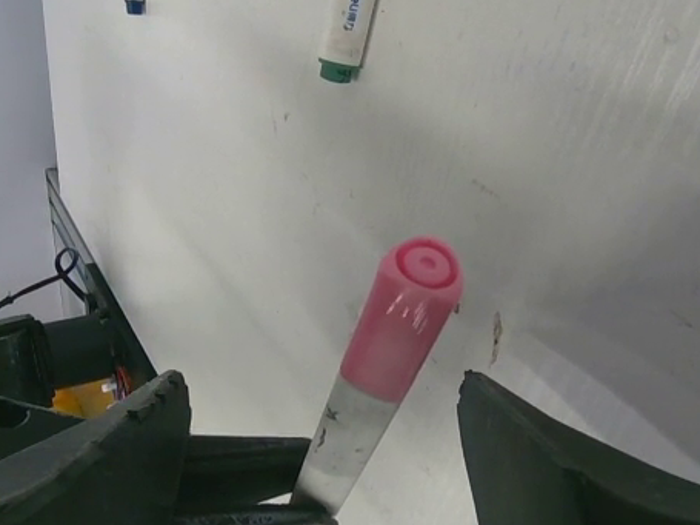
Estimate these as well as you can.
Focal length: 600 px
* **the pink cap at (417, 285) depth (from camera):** 3in
